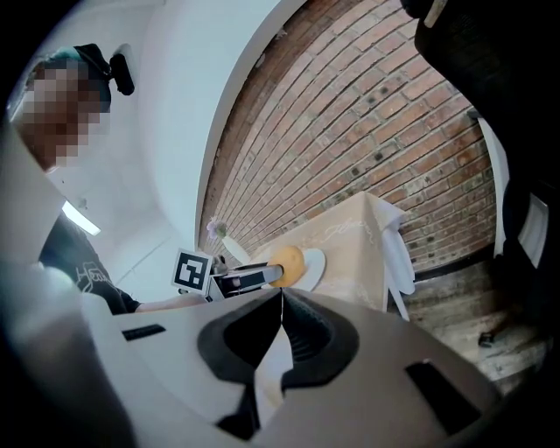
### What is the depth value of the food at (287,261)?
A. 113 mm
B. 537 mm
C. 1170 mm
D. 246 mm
D

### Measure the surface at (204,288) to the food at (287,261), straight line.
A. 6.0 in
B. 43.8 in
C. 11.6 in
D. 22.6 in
A

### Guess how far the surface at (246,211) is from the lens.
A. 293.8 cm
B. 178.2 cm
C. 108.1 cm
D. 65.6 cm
C

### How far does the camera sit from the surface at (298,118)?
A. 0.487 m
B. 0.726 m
A

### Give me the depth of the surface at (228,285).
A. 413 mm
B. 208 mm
B

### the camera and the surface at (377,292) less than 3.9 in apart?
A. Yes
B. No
B

